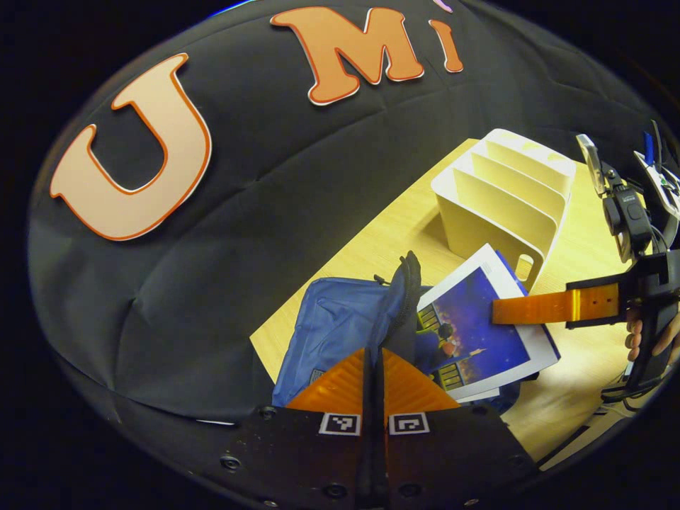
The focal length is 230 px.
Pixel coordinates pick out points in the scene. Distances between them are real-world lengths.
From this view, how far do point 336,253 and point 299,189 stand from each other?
24.9 centimetres

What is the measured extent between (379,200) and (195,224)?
477 millimetres

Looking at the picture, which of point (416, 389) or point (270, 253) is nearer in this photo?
point (416, 389)

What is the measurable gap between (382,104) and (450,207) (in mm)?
337

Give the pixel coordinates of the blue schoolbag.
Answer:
[331,333]

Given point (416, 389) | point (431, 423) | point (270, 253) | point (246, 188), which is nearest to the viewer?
point (431, 423)

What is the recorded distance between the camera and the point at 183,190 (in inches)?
10.71

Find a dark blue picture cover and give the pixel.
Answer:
(472, 340)

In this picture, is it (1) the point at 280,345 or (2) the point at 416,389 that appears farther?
(1) the point at 280,345

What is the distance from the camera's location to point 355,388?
0.296ft

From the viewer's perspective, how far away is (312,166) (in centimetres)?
41.9

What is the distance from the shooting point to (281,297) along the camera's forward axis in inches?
22.27

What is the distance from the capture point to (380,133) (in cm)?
47.2

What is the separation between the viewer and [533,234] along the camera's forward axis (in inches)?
11.60

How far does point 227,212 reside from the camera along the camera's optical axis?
1.167ft

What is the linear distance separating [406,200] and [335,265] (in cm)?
30.7

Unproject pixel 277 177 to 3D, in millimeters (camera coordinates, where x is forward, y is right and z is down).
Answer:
(383, -117, -160)

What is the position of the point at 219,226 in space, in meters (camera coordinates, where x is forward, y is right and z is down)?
(0.359, -0.215, -0.058)

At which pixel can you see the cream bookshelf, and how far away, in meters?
(508, 198), 0.300 meters

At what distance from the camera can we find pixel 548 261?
32.7 cm
